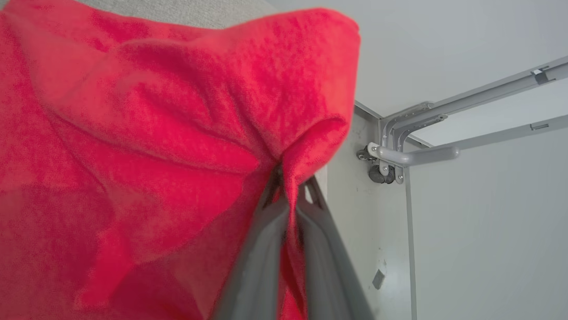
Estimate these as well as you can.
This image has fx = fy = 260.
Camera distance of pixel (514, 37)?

47 centimetres

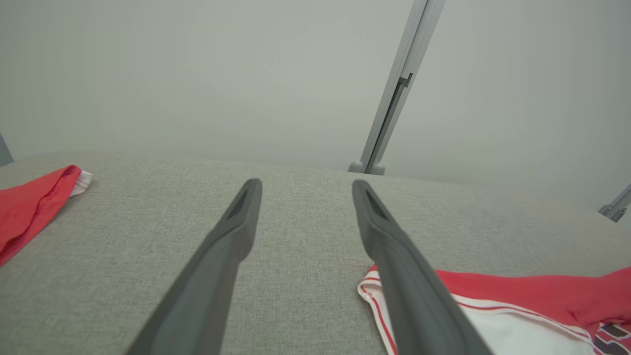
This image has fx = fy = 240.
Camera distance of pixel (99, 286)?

18 centimetres

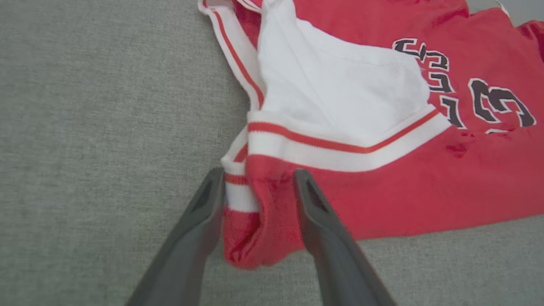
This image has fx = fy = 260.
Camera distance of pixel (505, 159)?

19 centimetres

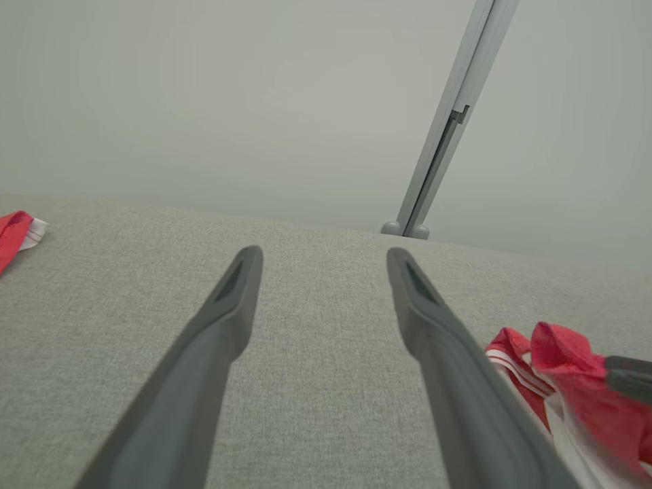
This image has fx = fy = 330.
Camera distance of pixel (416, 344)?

8 centimetres

